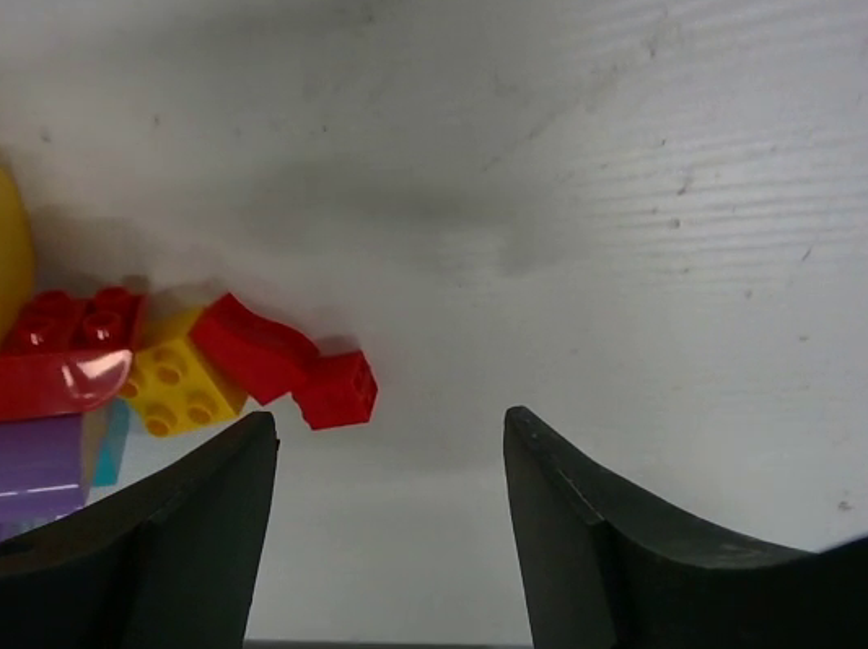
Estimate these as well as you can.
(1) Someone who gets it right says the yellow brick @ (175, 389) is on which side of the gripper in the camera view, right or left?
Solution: left
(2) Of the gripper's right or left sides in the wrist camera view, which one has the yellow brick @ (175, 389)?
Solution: left
